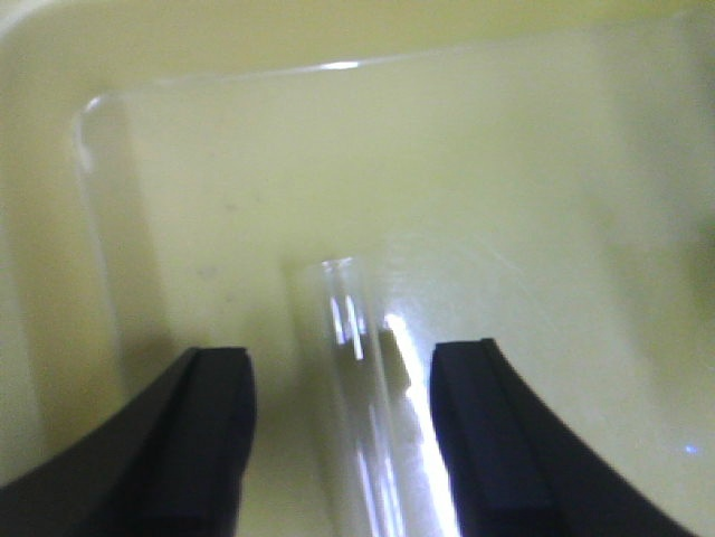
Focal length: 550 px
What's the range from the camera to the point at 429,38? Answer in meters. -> The depth is 0.171 m.
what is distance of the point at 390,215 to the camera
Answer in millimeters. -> 166 mm, roughly.
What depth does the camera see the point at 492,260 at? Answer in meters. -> Roughly 0.171 m from the viewpoint.
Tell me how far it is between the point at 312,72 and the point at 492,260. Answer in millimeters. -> They're about 79 mm apart.
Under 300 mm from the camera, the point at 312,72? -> Yes
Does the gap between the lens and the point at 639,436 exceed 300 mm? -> No
